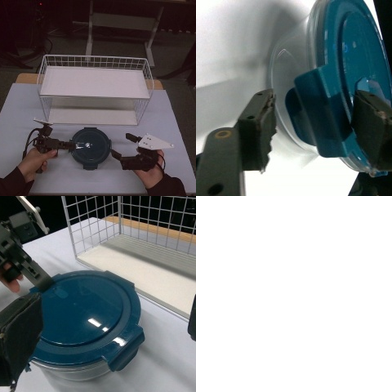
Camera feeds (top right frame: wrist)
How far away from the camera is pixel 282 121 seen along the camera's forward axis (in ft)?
0.506

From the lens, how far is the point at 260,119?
0.071m

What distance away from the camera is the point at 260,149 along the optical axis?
0.234 feet

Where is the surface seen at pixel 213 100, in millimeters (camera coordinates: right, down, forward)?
(-51, 1, 113)

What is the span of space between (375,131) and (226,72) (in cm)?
9.9

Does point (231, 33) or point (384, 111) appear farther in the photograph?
point (231, 33)

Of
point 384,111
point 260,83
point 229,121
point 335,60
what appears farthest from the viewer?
point 260,83

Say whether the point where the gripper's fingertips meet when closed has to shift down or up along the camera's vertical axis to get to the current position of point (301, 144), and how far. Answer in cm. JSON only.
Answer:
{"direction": "down", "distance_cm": 3.7}

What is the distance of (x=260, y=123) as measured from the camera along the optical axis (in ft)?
0.229

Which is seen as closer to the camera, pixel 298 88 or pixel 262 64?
pixel 298 88

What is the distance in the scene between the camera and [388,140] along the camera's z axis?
6.8cm

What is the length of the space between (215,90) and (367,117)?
3.62 inches

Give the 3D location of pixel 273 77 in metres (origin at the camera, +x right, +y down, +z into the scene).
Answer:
(-0.018, -0.018, 0.152)

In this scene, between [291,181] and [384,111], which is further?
[291,181]

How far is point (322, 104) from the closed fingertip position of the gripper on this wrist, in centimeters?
3.0

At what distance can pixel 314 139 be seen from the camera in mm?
93

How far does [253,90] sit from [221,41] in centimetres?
4.1

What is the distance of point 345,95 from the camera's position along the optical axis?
91 millimetres

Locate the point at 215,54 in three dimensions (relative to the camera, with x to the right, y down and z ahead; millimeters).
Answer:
(-52, -29, 118)

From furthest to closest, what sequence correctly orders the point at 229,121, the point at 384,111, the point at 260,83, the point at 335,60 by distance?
1. the point at 260,83
2. the point at 229,121
3. the point at 335,60
4. the point at 384,111

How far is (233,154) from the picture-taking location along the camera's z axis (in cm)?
5.6

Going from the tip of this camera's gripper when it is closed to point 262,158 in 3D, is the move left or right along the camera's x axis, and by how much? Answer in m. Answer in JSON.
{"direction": "left", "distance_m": 0.025}

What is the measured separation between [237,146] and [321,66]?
0.174 feet

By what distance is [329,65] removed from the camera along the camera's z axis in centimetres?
8.7

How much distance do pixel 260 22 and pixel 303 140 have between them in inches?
4.29

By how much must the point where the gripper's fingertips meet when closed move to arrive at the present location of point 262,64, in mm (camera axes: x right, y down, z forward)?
(-38, -36, 34)

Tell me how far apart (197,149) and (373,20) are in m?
0.186
